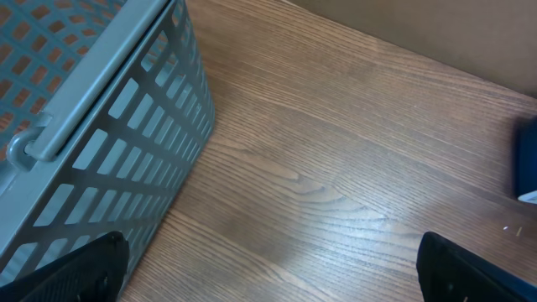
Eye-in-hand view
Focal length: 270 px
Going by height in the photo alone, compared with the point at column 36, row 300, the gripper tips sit higher.
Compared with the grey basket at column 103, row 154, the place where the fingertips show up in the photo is lower.
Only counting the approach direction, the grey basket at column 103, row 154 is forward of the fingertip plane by 0.077 m.
